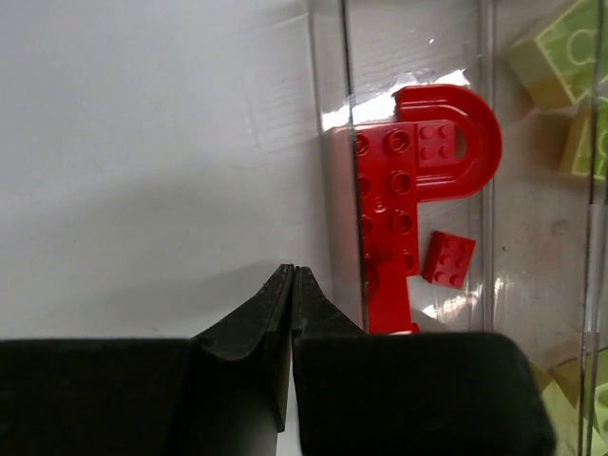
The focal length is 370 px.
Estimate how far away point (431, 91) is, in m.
0.156
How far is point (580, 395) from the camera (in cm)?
19.8
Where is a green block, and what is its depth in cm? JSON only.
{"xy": [552, 61], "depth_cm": 15.4}
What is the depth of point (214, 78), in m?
0.154
